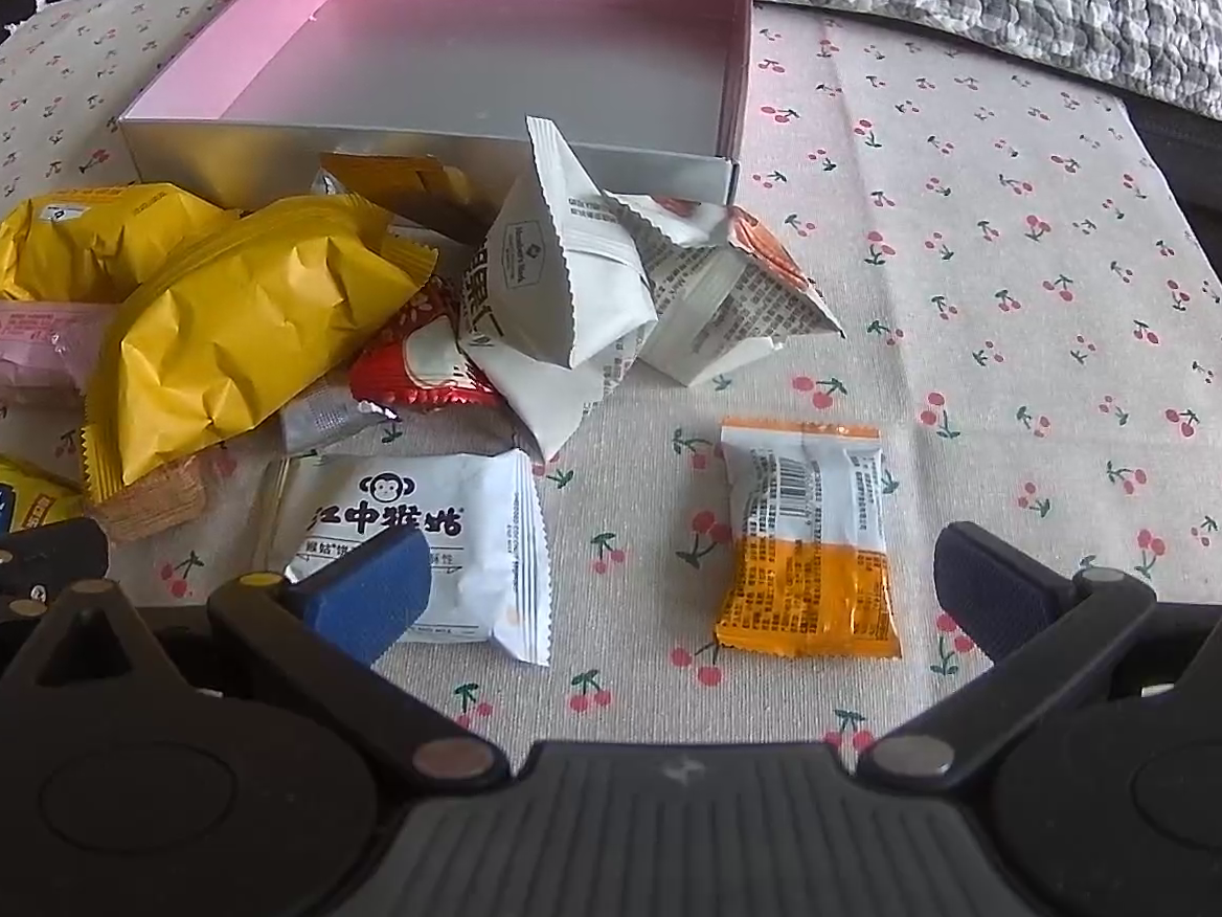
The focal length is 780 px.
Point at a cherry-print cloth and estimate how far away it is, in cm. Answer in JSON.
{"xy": [1051, 362], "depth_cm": 27.4}
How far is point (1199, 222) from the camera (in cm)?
51.5
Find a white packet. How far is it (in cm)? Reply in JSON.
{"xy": [731, 296], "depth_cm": 21.3}
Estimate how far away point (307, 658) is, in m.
0.069
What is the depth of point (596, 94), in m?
0.345
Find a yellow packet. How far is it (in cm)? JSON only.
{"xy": [92, 245], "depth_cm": 22.0}
